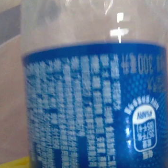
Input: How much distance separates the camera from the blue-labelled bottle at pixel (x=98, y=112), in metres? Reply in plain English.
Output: About 0.058 m from the camera.
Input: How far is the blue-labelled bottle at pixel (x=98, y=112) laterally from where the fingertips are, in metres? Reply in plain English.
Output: 0.002 m to the left, more or less.
